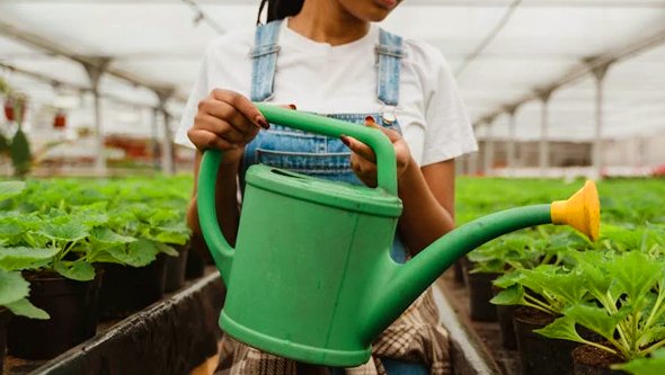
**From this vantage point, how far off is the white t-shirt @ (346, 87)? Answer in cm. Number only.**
191

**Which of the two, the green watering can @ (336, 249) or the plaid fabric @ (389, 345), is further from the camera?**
plaid fabric

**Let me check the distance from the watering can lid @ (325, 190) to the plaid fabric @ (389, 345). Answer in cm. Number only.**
49

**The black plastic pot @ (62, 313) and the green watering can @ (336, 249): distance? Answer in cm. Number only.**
81

